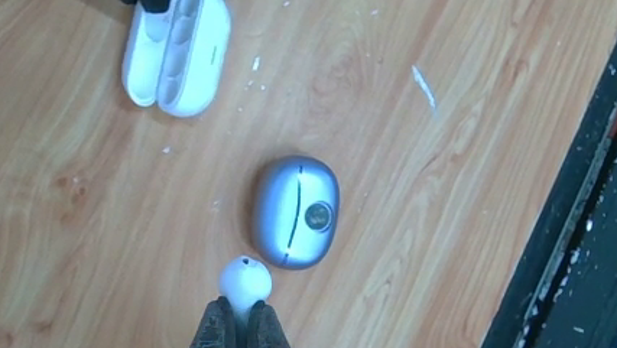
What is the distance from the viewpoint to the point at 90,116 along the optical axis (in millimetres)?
328

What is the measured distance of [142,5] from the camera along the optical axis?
0.32m

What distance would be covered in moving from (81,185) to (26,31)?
84 mm

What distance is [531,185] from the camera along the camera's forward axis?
42.2 cm

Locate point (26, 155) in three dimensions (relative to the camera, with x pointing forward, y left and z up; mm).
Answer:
(317, 147, 10)

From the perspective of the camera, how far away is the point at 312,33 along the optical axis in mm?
372

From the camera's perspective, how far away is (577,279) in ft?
1.43

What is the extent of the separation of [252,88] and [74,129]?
10.0cm

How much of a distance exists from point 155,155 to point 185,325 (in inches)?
3.83

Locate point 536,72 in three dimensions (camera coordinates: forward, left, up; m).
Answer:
(0.424, -0.144, 0.063)

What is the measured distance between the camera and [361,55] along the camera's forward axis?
382 mm

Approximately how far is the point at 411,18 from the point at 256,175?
13.4 cm

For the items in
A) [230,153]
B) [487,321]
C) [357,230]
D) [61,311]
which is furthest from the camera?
[487,321]

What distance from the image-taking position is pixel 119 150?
0.33m

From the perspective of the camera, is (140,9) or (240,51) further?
(240,51)

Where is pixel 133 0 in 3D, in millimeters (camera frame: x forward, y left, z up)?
(322, 90, 88)

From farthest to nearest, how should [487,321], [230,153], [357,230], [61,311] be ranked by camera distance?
[487,321] → [357,230] → [230,153] → [61,311]

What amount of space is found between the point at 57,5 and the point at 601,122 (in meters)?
0.35

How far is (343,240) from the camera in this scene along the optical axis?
37.7cm

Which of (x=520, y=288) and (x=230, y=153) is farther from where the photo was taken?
(x=520, y=288)

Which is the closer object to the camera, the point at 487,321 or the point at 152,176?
the point at 152,176

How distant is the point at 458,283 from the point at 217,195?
167 mm

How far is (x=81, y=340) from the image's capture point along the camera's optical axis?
0.32 metres
